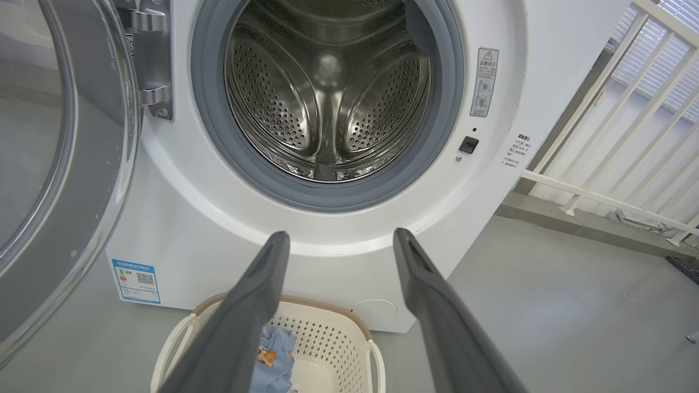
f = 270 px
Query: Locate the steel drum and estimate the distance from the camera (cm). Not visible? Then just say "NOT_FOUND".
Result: <328, 81>, 59.5 cm
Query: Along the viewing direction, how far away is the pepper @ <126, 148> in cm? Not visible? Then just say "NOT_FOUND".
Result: NOT_FOUND
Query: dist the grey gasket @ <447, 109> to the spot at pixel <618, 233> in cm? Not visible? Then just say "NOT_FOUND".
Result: roughly 163.3 cm
